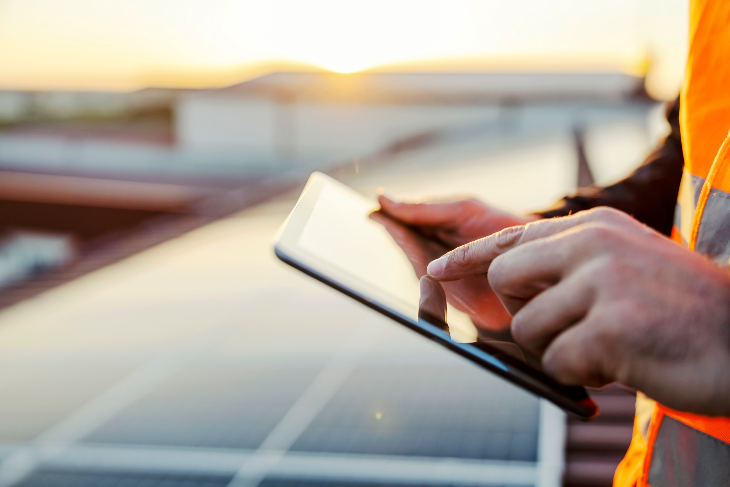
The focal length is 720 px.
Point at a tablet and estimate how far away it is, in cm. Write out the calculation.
Position in the image: (405, 286)
Edges: (295, 205), (595, 413)
Apparent span = sqrt((595 - 295)^2 + (413 - 205)^2) = 365 px
True span ≈ 21.7 cm
Distance = focal length * true span / apparent span = 720 * 21.7 / 365 = 42.8 cm
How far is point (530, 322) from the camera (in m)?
0.33
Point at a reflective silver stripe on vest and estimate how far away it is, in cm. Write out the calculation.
Position in the image: (687, 203)
Edges: (684, 243), (692, 174)
Apparent span = sqrt((692 - 684)^2 + (243 - 174)^2) = 69 px
True span ≈ 4.7 cm
Distance = focal length * true span / apparent span = 720 * 4.7 / 69 = 49.0 cm
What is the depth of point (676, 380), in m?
0.31
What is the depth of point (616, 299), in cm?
30.9
